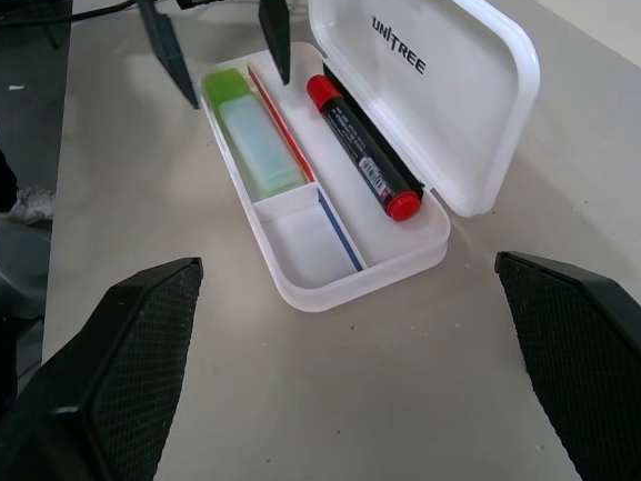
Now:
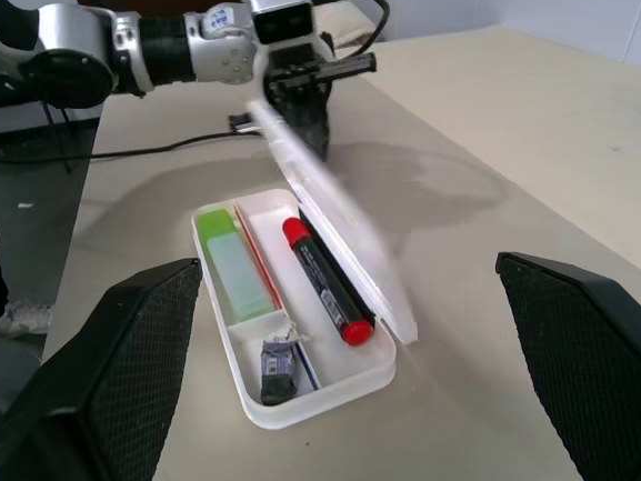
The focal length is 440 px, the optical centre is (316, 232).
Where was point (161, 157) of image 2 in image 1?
hidden
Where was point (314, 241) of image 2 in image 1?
[347, 102]
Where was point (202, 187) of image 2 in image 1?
[207, 45]
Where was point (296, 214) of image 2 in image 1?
[321, 71]
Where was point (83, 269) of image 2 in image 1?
[82, 144]
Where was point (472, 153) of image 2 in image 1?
out of view
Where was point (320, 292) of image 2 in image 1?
[358, 160]
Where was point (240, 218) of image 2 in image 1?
[255, 78]
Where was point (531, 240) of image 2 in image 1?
[602, 96]
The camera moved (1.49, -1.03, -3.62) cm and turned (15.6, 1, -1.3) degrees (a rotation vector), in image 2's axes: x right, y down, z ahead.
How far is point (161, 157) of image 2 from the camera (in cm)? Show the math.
Match in image 1: hidden, so can't triangulate
Depth by eye ≈ 46.6 cm
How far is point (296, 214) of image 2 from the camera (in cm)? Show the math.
Match in image 1: (321, 71)
Lens distortion: small
Without the rotation = (321, 71) rotated by (-15.6, -1, 1.3) degrees = (315, 197)
Parallax in x = 315 − 296 = 19 px
Pixels from centre = 315 − 316 = -1 px
Depth = (focal length × move right − pixels from centre × move ahead) / parallax = (440 × 1.49 − (-1) × (-3.62)) / 19 = (655.6 − 3.62) / 19 = 651.98 / 19 = 34.3 cm
